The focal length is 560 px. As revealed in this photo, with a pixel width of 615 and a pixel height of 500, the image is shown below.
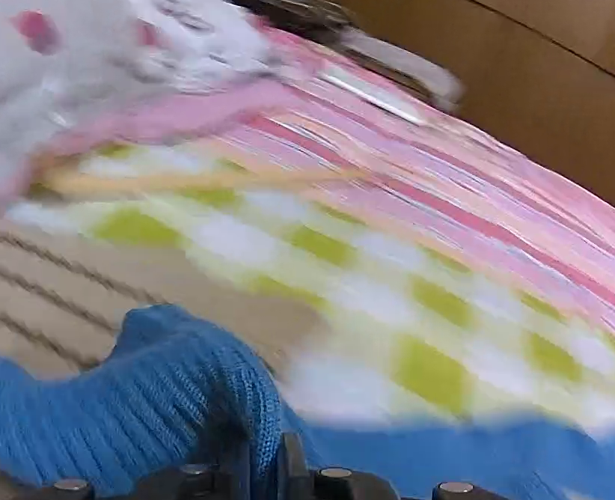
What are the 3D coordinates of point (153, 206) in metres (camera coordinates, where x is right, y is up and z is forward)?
(-0.118, 0.035, 0.422)

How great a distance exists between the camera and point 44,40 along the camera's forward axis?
0.379 m

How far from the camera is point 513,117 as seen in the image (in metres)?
2.105

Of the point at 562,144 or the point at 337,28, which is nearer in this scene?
the point at 337,28

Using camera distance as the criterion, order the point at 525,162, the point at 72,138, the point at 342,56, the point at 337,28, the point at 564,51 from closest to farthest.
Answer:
the point at 72,138, the point at 525,162, the point at 342,56, the point at 337,28, the point at 564,51

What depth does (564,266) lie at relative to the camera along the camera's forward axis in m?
0.682

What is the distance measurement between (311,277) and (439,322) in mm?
107

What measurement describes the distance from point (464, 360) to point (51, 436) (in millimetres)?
316

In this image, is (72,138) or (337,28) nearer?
(72,138)

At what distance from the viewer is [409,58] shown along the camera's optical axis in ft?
4.981

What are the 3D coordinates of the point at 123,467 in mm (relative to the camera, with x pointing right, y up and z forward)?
(-51, -60, 141)

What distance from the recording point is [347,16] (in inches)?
63.40

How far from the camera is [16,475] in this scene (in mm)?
138

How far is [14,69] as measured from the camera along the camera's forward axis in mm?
352

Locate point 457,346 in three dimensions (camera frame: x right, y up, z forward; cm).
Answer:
(11.4, -7.0, 40.6)

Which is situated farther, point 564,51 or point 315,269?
point 564,51

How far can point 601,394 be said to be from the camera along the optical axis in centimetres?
42.8

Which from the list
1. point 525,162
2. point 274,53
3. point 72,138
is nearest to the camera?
point 72,138

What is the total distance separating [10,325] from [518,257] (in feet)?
1.878

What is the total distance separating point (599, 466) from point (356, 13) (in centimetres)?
212.6

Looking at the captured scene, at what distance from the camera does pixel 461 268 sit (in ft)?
1.786

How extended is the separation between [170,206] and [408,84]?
1031 mm

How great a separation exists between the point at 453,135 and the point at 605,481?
0.842 metres
